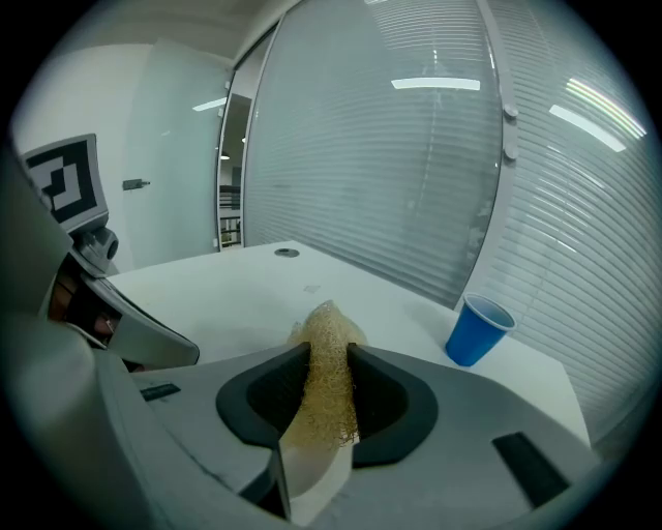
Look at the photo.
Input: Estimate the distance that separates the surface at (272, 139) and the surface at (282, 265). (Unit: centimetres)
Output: 63.0 centimetres
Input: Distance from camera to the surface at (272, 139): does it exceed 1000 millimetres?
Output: No
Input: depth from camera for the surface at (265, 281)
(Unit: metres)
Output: 0.266 metres
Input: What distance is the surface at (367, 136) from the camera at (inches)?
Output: 13.4 inches
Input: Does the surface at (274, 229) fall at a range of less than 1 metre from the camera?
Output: Yes
